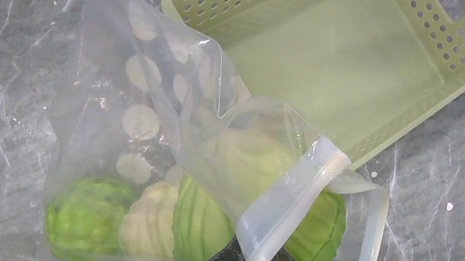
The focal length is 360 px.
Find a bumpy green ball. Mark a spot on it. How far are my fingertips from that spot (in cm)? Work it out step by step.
Where the fingertips would meet: at (278, 229), depth ~ 14.9 cm
Bumpy green ball: at (85, 213), depth ~ 28.4 cm
Ahead = object depth - fingertip depth = 28.4 - 14.9 = 13.5 cm
Right of the fingertips ~ -15.2 cm
Down from the fingertips ~ 0.5 cm
Distance = sqrt(ahead**2 + right**2 + down**2) = sqrt(13.5**2 + (-15.2)**2 + 0.5**2) = 20.3 cm
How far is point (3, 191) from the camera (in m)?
0.314
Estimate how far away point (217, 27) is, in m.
0.379
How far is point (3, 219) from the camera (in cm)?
31.2
